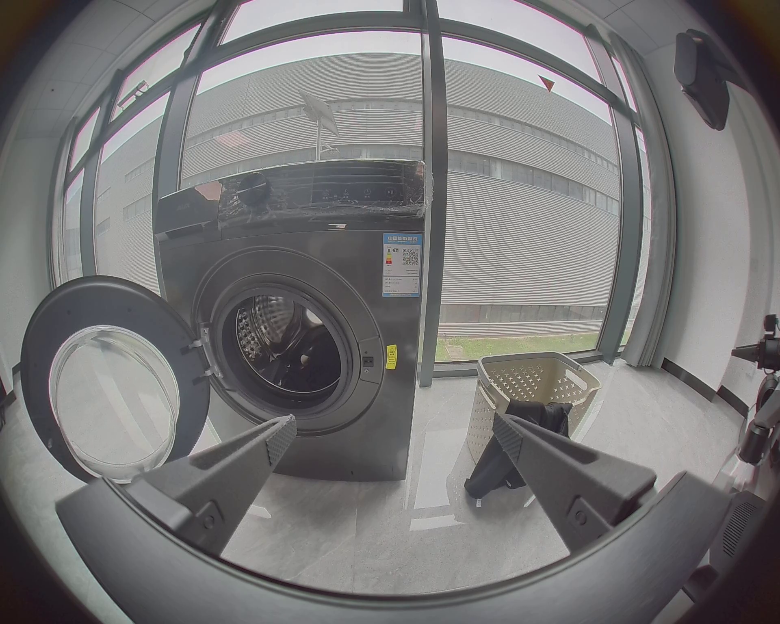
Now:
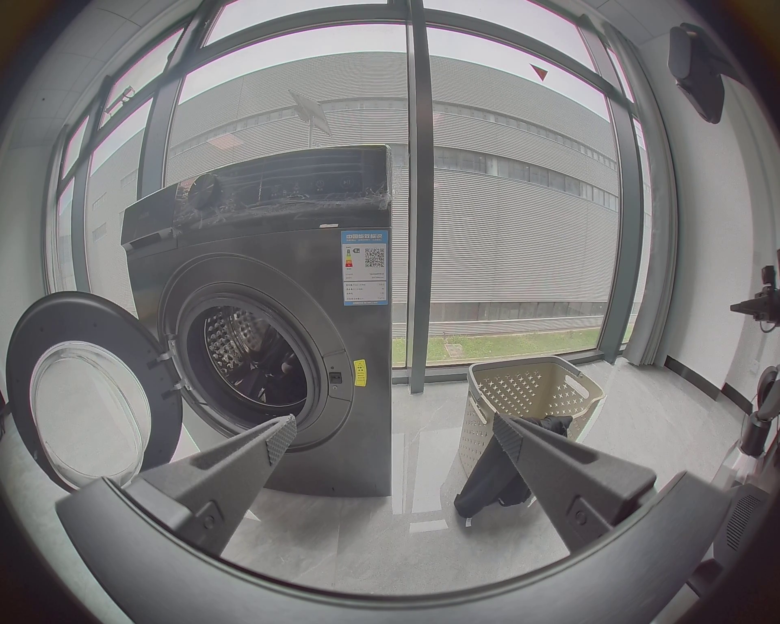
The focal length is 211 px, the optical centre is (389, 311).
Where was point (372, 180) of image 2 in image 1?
[411, 191]
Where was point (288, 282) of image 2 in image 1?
[332, 275]
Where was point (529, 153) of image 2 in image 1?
[534, 162]
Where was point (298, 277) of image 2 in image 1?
[343, 271]
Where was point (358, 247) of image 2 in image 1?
[397, 247]
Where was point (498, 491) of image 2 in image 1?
[505, 473]
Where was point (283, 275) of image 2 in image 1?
[328, 269]
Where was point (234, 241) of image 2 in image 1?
[283, 236]
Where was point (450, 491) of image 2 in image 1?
[458, 478]
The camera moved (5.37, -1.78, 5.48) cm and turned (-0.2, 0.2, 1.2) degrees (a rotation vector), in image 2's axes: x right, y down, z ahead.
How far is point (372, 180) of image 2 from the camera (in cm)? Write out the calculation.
Match in image 1: (411, 191)
Lens distortion: too large to triangulate
Depth by eye ≈ 25.7 cm
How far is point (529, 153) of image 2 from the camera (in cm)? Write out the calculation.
Match in image 1: (534, 162)
Lens distortion: too large to triangulate
Depth by eye ≈ 79.7 cm
